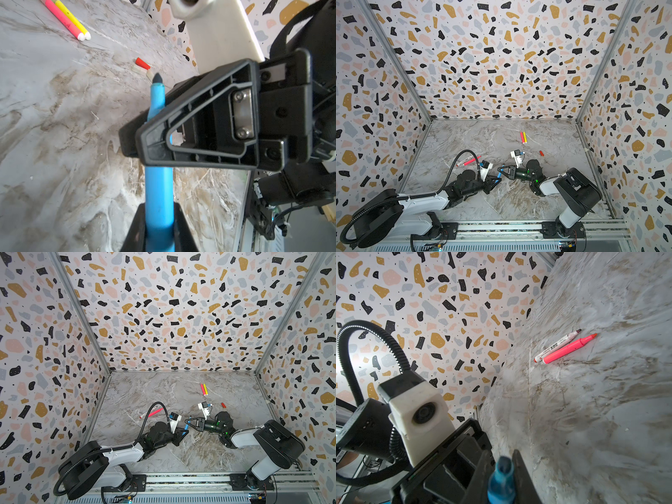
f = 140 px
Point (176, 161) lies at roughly 70 mm from the camera.
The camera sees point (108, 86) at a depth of 276 mm.
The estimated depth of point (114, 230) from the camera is 160 mm.
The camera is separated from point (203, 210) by 250 mm.
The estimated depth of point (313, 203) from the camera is 271 mm.
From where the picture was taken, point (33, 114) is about 176 mm away.
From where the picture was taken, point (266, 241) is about 298 mm away.
